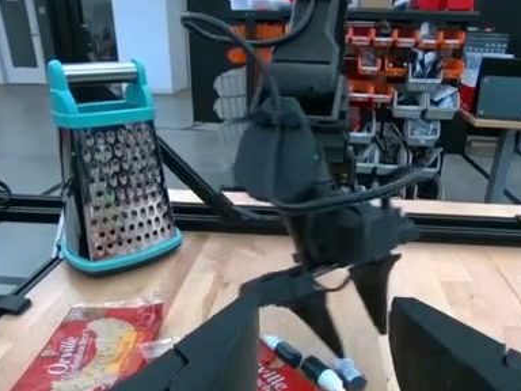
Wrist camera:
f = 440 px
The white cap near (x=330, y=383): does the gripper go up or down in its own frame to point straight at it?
Down.
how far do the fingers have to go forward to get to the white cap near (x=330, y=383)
0.221 m.
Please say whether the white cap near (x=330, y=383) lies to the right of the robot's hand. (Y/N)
Y.
